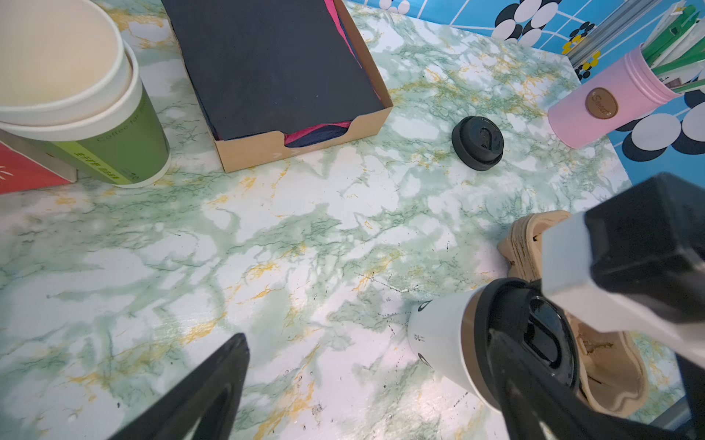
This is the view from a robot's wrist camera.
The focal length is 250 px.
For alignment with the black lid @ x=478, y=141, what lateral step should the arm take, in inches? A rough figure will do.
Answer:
7 to the right
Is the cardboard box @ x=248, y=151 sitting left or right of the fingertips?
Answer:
left
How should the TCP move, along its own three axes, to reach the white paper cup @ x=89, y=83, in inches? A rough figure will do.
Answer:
7 to the left; 3 up; 4 forward
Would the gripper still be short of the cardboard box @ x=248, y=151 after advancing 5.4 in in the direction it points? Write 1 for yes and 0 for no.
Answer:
1
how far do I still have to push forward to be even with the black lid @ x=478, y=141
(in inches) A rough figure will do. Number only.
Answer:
13
